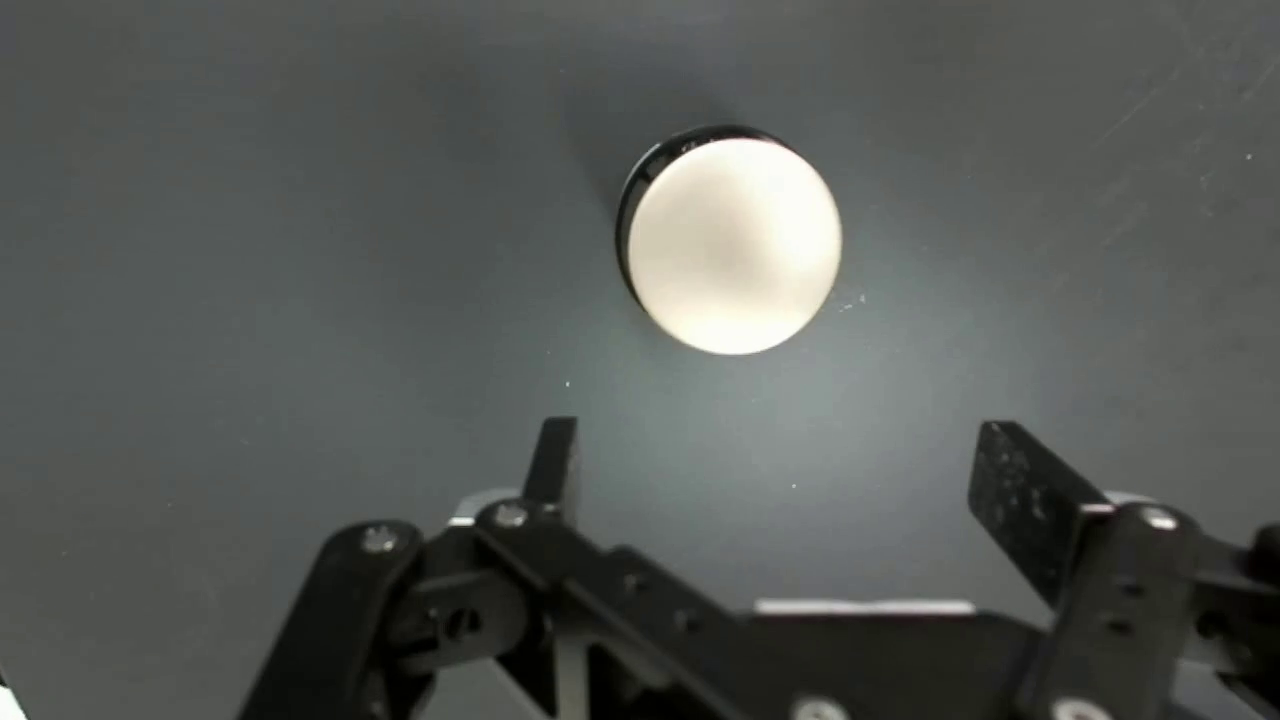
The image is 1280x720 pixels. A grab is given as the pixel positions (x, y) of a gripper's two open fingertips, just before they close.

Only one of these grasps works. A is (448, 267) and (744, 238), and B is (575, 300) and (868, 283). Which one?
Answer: B

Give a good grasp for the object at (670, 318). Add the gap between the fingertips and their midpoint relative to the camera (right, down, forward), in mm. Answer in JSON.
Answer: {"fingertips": [[623, 324], [825, 143]], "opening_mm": 77, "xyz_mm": [22, -36, 212]}

